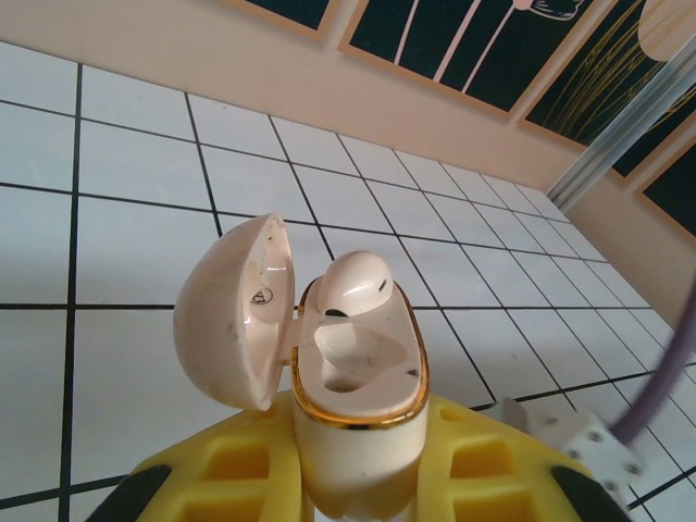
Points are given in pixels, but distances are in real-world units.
Between pixel (370,126) and pixel (76,226), the distance is 0.42 m.
The distance from pixel (634,225) to pixel (442,65) is 0.49 m.
Taking depth into account, pixel (119,328) and pixel (285,195) are 0.22 m apart.
With pixel (285,195) set to zero depth, pixel (442,65) sits at 0.14 m.
Relative to the camera, pixel (641,98) sits at a depth of 0.75 m.
